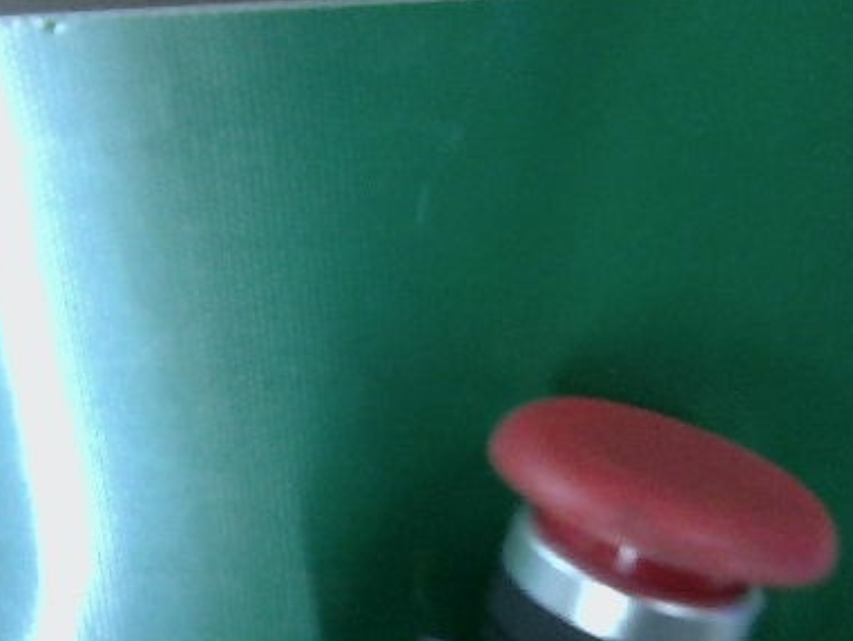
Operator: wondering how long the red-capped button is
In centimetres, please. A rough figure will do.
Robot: 4 centimetres.
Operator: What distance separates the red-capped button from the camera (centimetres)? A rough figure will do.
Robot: 12 centimetres.
